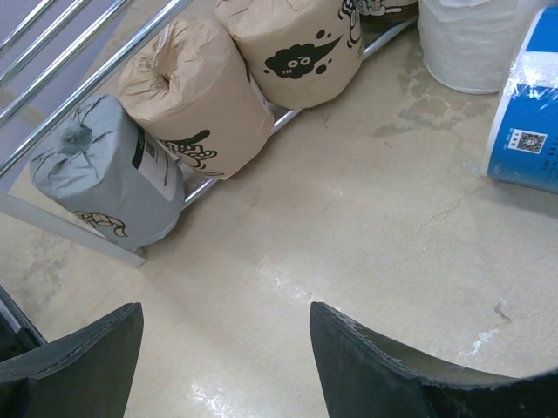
In order to align with the white roll at (472, 30), should the arm translate left or right?

Right, that's it.

Is the fingertip distance to the tan roll at (295, 35) shorter than 0.4 m? Return a boolean.

True

How much farther forward along the approach axis is the white roll at (472, 30) than the fingertips?

The white roll at (472, 30): 0.20 m.

